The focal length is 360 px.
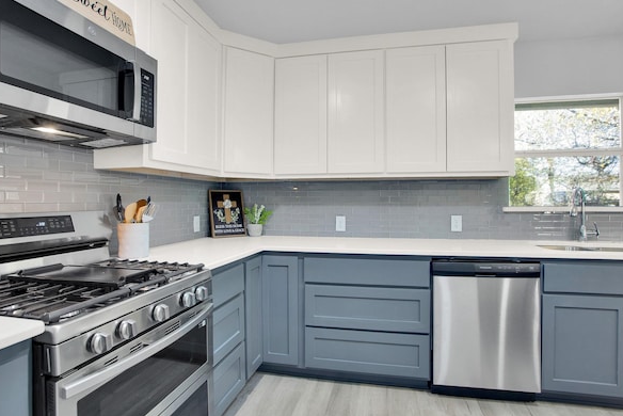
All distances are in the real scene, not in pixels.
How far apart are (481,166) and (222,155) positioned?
1.76m

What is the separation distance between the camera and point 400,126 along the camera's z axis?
2.53m

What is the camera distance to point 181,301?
4.56ft

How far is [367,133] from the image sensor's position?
102 inches

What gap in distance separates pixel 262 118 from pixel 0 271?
1833 millimetres

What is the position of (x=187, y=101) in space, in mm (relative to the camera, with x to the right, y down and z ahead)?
(-715, -611, 2077)

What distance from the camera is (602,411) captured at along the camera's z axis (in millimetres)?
2022

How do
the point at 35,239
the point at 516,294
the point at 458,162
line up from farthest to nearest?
the point at 458,162, the point at 516,294, the point at 35,239

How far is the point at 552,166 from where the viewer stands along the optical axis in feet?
9.02

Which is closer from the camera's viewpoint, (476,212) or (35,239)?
(35,239)

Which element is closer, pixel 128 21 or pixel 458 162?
pixel 128 21

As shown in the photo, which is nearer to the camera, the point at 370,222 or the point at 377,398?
the point at 377,398

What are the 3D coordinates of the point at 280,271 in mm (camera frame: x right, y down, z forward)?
(-205, 414, 2347)

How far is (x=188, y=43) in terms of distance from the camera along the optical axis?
208cm

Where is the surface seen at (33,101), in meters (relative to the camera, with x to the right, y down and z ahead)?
(-0.86, -0.33, 1.11)

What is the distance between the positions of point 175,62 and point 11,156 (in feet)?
3.02

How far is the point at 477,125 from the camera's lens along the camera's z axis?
8.01 feet

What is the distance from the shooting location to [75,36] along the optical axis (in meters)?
1.28

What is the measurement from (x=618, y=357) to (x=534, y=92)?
183 centimetres

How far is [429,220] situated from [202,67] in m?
1.93

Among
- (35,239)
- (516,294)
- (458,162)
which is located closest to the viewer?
(35,239)

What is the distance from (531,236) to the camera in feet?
8.73

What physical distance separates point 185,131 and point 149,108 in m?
0.41
